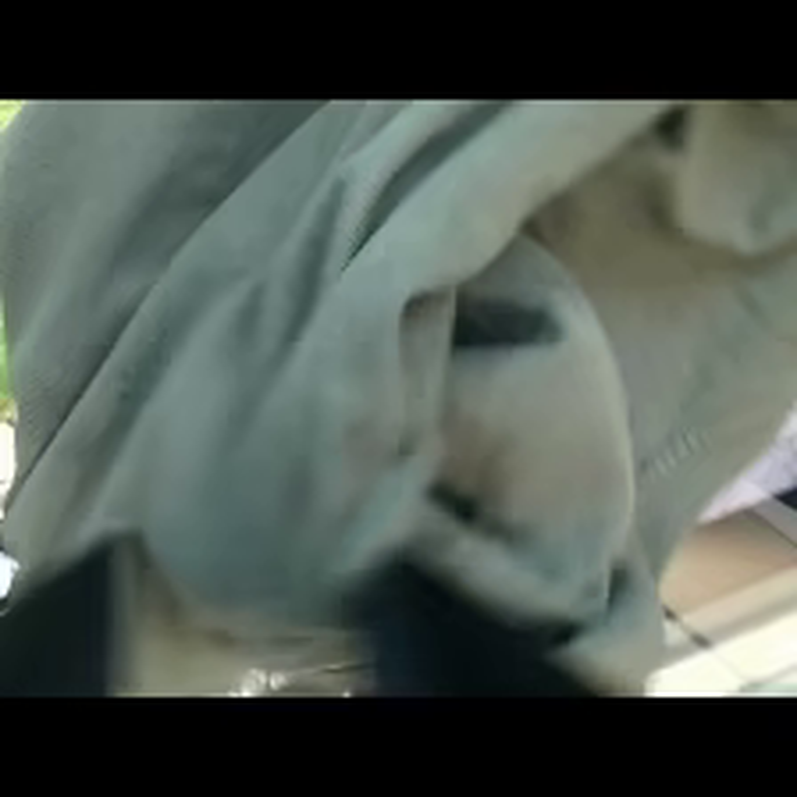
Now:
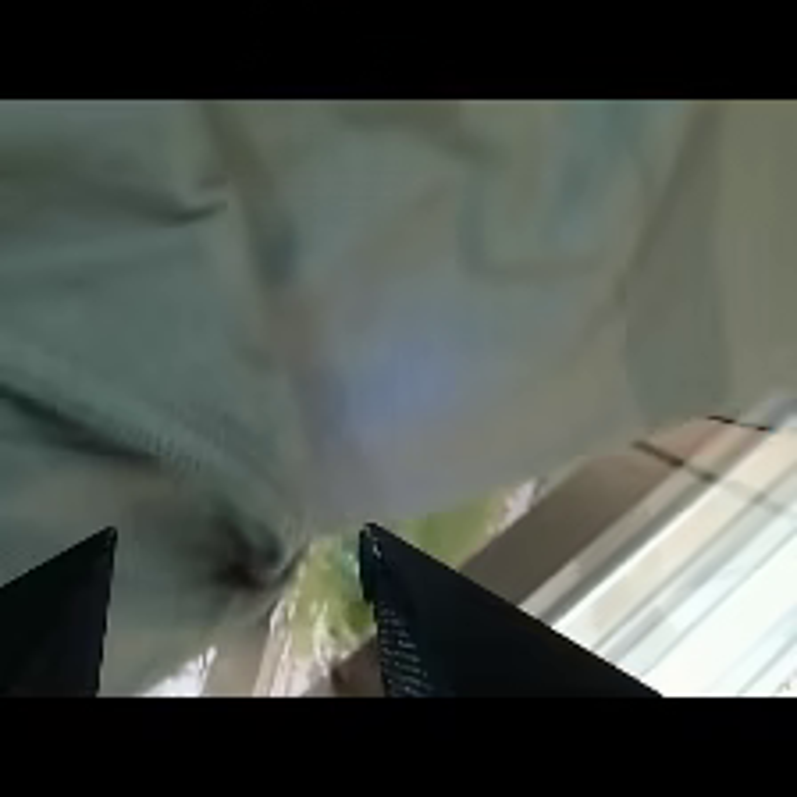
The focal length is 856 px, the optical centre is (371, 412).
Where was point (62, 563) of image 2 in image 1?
on the gripper
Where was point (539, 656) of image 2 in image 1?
on the gripper
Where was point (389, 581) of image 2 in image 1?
on the gripper
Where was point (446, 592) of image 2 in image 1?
on the gripper
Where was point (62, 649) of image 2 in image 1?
on the gripper
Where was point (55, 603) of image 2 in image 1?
on the gripper
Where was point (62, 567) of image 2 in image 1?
on the gripper
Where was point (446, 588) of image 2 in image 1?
on the gripper
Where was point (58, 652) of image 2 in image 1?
on the gripper
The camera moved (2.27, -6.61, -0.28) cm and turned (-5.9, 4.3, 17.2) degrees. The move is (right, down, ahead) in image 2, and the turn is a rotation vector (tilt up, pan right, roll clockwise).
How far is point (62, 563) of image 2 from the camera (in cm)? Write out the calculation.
In image 1: it moves with the camera, so can't triangulate
Depth by eye ~ 13.9 cm
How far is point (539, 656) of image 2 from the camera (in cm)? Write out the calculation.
In image 1: it moves with the camera, so can't triangulate
Depth by eye ~ 10.8 cm
